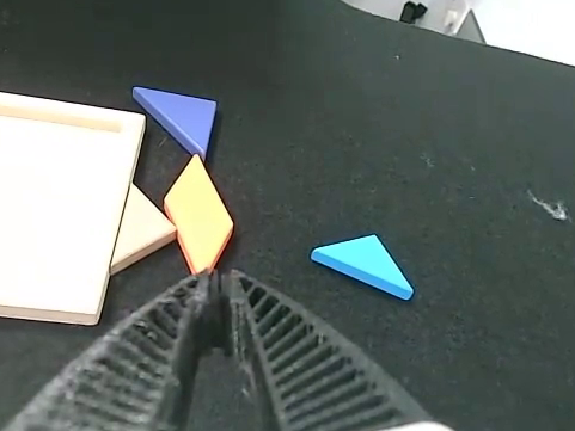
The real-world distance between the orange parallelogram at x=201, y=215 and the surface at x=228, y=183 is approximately 34 mm.
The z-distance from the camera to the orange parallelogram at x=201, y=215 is 253 mm.
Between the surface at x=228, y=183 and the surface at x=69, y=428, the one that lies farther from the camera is the surface at x=228, y=183.
